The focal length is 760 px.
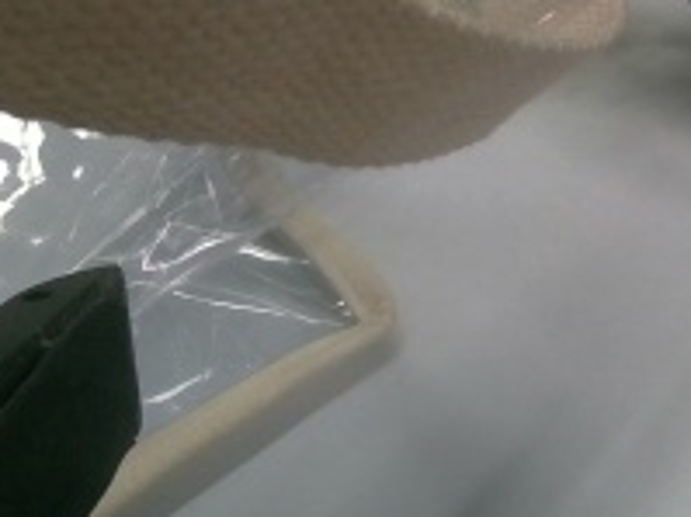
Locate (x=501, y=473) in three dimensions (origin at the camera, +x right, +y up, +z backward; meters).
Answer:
(0.035, -0.048, -0.167)

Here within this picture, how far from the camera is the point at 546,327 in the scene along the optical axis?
0.200 meters

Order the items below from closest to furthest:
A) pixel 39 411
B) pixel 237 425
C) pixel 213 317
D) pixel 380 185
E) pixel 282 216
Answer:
pixel 39 411 → pixel 237 425 → pixel 213 317 → pixel 282 216 → pixel 380 185

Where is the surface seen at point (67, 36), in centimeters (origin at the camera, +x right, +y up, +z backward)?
(-2.0, 1.6, -5.7)

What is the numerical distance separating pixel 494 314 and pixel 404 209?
0.144 feet

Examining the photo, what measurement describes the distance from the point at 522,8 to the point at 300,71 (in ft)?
0.236

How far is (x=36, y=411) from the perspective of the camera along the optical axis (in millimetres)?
72

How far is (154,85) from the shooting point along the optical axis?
0.211 ft

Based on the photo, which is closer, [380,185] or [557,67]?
[557,67]

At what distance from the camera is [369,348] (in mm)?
187

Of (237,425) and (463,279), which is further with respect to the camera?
(463,279)

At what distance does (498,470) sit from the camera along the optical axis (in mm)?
167

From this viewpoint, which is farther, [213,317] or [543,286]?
[543,286]

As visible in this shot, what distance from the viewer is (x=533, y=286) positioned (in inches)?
8.29

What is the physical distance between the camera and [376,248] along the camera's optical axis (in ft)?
0.693

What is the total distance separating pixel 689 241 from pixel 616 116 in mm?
68

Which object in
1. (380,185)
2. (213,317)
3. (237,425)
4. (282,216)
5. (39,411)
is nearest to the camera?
(39,411)

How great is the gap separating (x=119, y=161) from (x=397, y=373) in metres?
0.101

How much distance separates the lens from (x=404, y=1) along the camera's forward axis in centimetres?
6.4

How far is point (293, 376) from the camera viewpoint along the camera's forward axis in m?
0.170

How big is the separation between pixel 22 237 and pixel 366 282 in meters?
0.088

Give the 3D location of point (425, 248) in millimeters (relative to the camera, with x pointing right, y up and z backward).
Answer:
(23, 3, -215)

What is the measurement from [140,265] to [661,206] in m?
0.167
